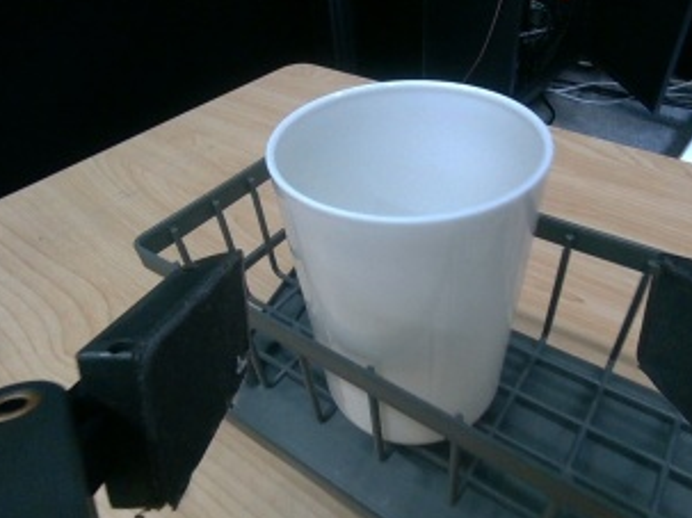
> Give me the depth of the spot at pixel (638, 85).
Approximately 1.487 m
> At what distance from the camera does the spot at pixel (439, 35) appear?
Approximately 1.424 m
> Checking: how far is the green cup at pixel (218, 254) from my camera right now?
Not visible
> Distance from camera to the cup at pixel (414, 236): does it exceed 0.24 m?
No
